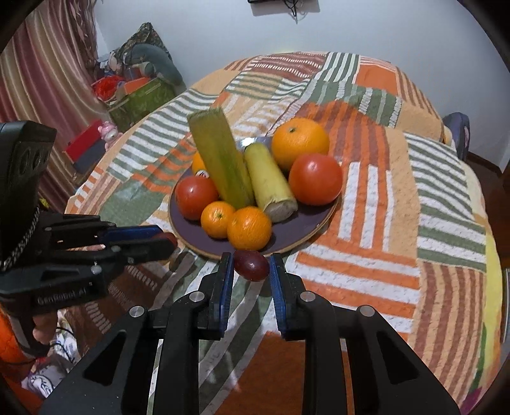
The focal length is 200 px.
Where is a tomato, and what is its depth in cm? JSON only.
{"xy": [316, 176], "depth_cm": 15.8}
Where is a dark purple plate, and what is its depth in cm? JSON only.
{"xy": [291, 232], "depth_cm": 17.1}
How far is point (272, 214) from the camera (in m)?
0.177
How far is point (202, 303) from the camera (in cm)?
7.4
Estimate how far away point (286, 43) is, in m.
0.890
